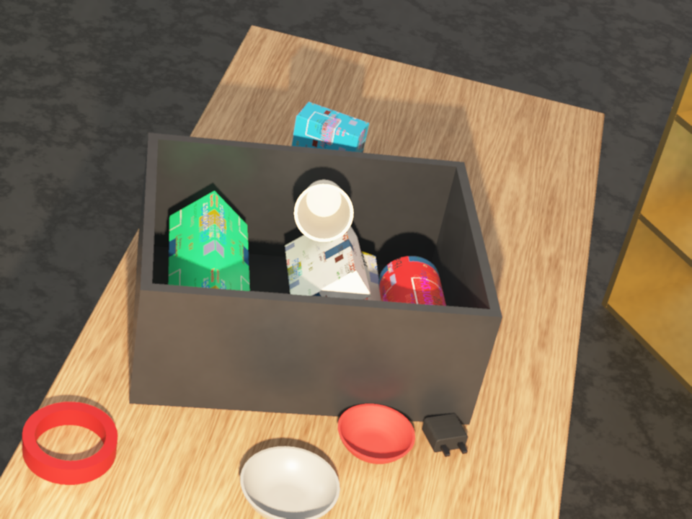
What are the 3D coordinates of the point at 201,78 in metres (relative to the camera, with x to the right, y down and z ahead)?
(-0.347, -0.435, 3.450)

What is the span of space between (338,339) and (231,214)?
0.256 meters

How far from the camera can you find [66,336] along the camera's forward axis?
2.669 m

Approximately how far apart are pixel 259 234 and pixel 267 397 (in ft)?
0.945

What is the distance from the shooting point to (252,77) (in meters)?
2.229

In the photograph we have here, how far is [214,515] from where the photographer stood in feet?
5.010

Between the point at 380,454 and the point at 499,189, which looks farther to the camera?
the point at 499,189

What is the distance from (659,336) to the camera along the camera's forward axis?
2940 millimetres

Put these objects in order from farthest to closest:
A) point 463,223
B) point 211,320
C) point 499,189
point 499,189
point 463,223
point 211,320

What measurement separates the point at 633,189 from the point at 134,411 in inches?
78.96

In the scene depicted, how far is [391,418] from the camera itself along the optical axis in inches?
65.38

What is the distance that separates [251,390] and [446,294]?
31.3 centimetres

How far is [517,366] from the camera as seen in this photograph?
179.8cm

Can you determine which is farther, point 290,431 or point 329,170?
point 329,170

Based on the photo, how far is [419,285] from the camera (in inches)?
65.89

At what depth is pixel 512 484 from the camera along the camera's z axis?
1636mm

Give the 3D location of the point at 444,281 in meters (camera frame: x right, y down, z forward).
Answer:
(0.126, 0.028, 1.833)
